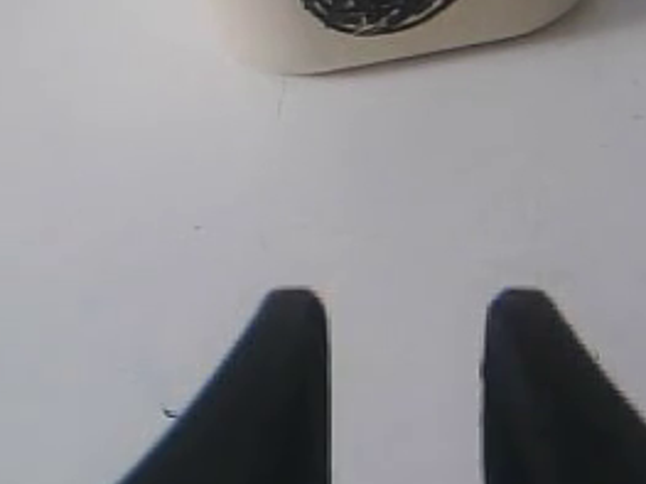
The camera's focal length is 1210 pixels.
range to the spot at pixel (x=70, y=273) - 41 centimetres
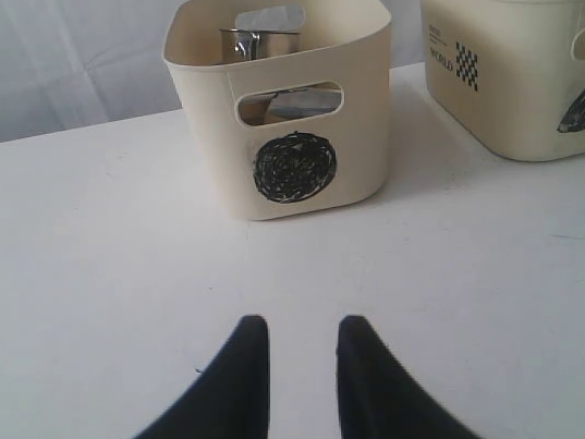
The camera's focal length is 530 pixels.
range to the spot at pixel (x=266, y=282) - 42 centimetres
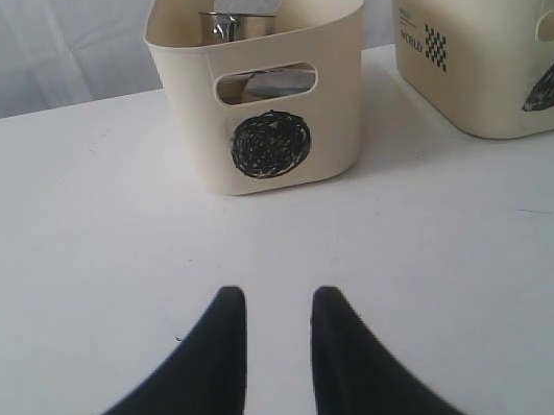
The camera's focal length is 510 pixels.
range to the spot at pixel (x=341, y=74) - 44 centimetres
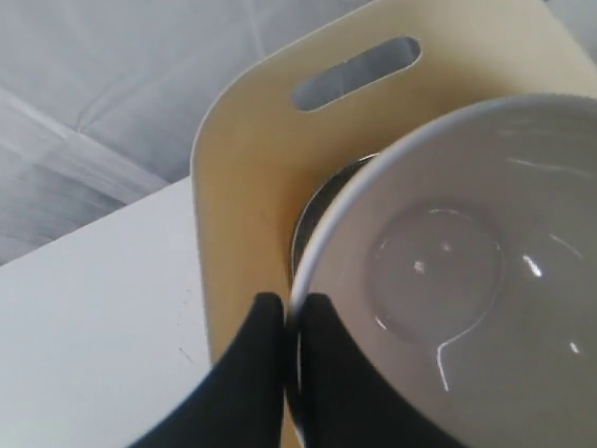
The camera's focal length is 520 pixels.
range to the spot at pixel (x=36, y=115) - 44 centimetres
